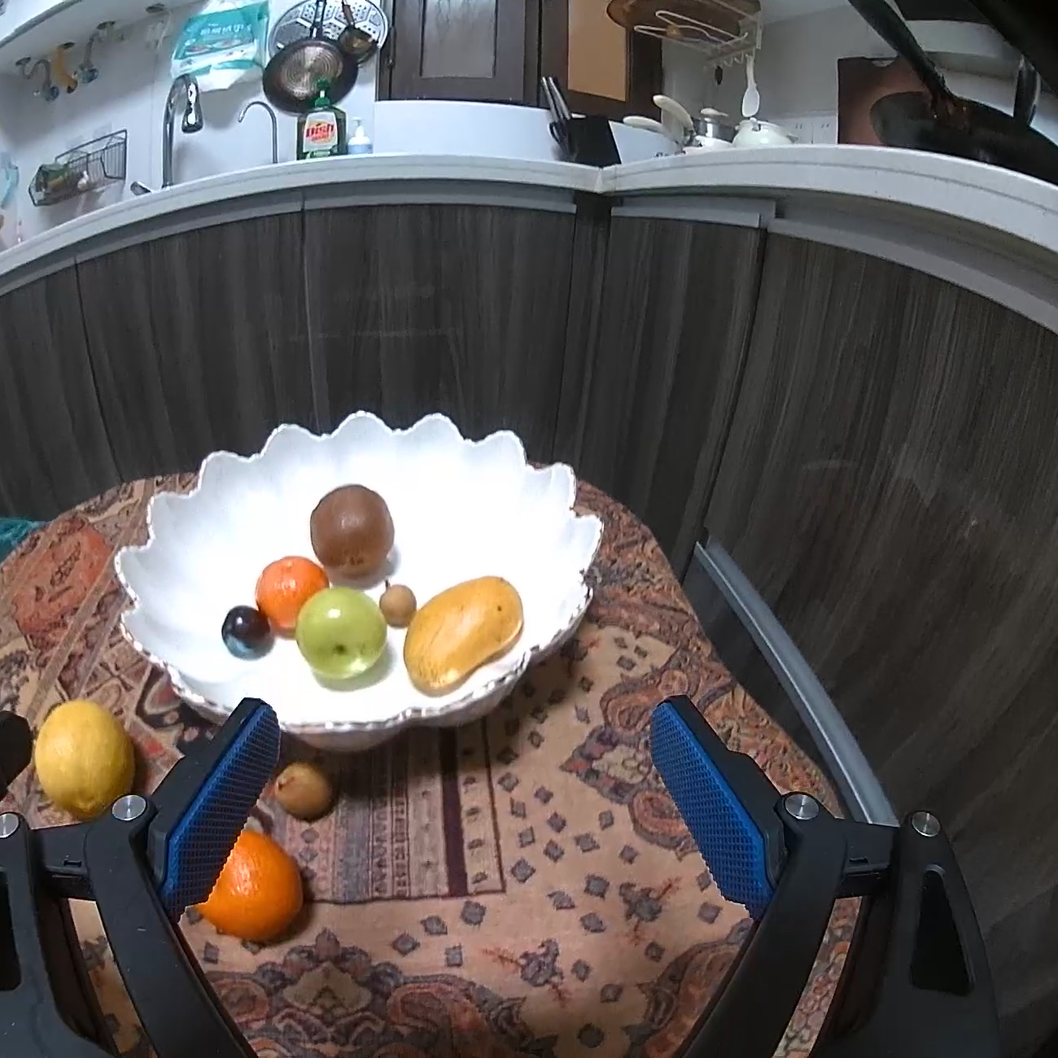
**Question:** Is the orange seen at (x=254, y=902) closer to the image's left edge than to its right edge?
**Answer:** yes

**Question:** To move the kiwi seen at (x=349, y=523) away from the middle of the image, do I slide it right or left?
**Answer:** left

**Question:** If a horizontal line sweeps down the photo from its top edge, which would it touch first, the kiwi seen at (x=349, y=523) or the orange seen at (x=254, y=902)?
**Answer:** the kiwi

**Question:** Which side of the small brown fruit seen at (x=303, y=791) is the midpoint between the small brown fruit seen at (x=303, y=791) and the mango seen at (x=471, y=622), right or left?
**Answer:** right

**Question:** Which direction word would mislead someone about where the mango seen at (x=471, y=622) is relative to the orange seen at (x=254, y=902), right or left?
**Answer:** left

